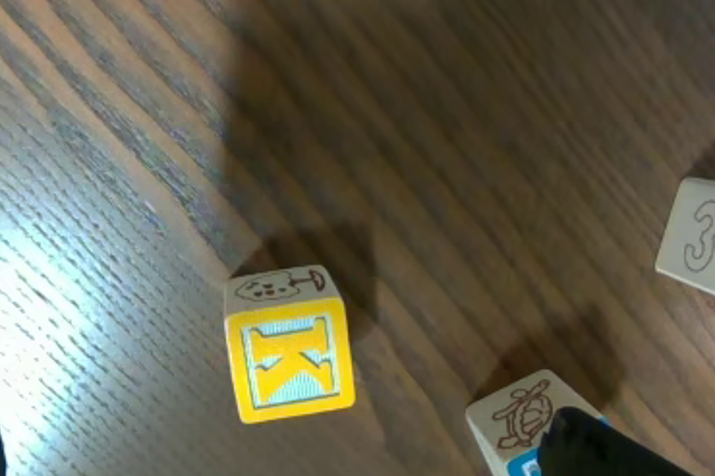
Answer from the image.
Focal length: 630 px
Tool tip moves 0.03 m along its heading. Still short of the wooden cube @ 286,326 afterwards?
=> Yes
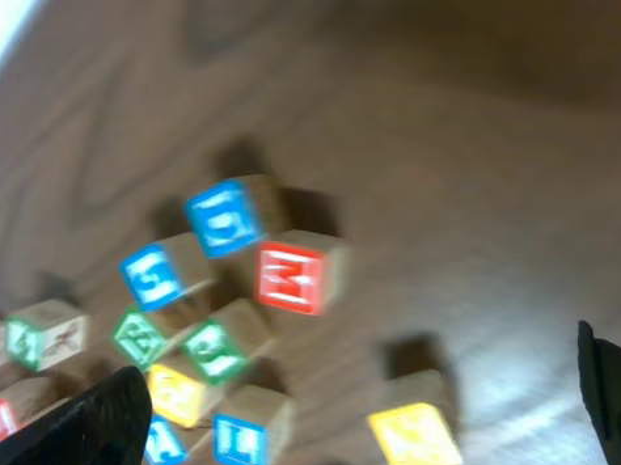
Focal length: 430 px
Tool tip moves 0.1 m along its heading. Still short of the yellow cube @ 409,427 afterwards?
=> No
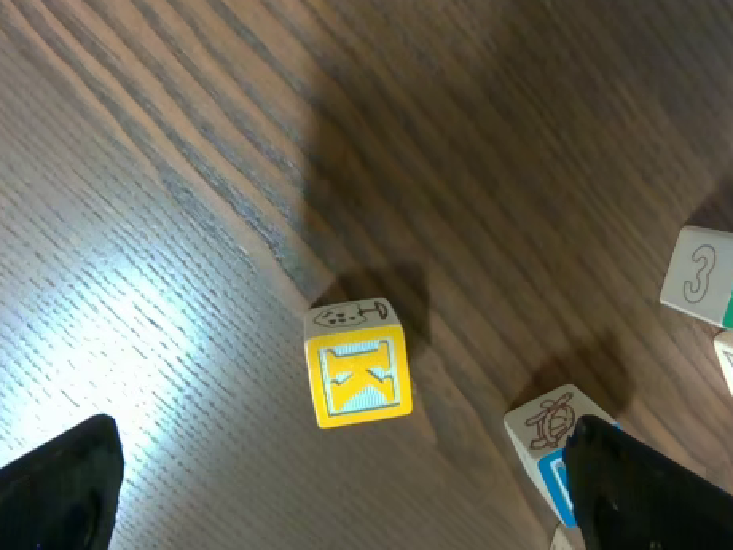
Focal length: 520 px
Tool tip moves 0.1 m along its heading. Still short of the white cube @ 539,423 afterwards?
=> No
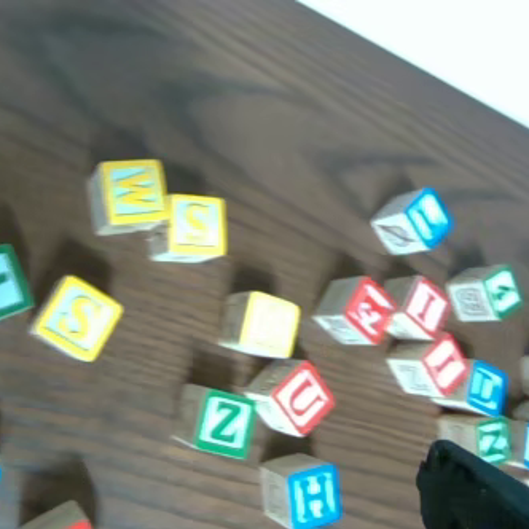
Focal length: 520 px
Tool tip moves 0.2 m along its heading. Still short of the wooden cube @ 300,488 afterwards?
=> No
